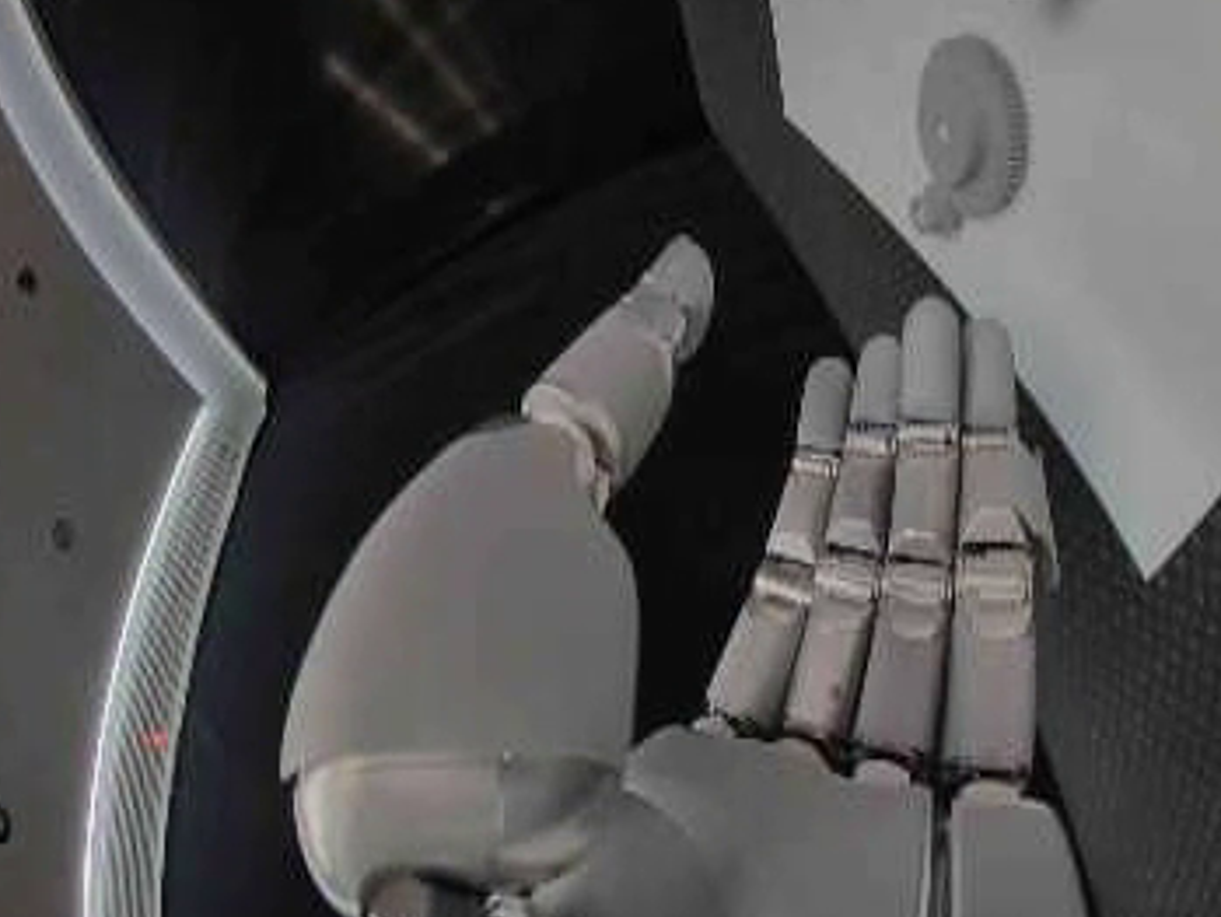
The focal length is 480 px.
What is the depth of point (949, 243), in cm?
21.6
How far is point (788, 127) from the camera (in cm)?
40.3
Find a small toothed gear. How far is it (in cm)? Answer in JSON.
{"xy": [970, 110], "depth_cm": 14.5}
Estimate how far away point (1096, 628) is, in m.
0.17
